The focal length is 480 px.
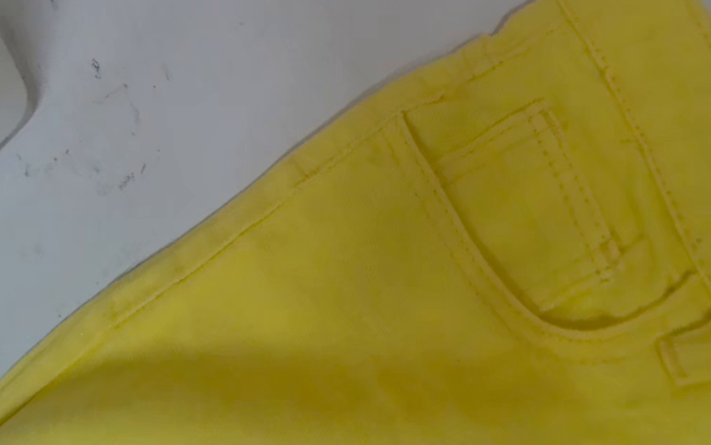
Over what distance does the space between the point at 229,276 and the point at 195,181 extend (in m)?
0.043

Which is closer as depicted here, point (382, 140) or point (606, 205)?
point (606, 205)

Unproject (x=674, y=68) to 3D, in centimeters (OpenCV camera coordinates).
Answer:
(10.5, -4.7, 14.2)

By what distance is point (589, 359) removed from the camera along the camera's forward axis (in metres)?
0.144

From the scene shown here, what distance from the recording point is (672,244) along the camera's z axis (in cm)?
13.7

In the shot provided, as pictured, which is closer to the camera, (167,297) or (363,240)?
(363,240)

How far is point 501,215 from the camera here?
0.159 m

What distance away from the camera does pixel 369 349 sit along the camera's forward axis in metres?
0.174

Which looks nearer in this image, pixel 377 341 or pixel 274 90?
pixel 377 341

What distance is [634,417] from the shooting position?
5.39 inches

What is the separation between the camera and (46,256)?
243 mm

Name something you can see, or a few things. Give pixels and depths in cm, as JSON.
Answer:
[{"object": "trousers", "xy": [330, 362], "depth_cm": 17.9}]

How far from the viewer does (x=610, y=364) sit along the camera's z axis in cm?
14.1

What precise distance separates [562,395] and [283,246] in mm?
114

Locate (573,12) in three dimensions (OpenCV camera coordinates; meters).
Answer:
(0.076, -0.068, 0.157)

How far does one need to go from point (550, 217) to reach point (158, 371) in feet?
0.534

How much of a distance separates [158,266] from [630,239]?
0.184 m

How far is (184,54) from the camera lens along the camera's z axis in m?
0.223
